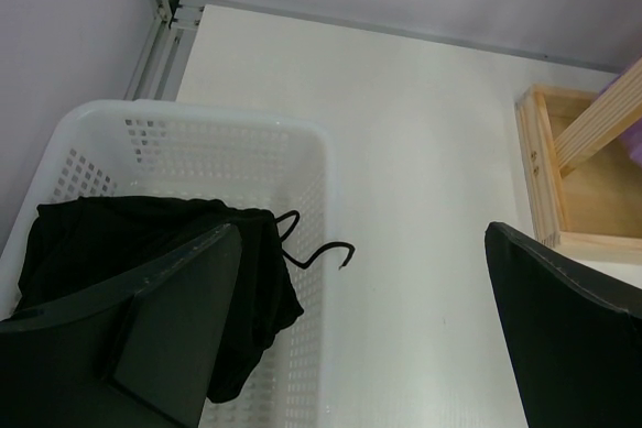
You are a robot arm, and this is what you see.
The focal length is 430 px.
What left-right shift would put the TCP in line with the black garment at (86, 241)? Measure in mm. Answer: left: 224
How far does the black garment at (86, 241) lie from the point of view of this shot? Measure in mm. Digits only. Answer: 348
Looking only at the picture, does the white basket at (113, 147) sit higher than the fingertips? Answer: yes
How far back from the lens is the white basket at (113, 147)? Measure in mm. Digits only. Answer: 439
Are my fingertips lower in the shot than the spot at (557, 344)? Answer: no
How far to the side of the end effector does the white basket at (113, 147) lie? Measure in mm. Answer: left: 254
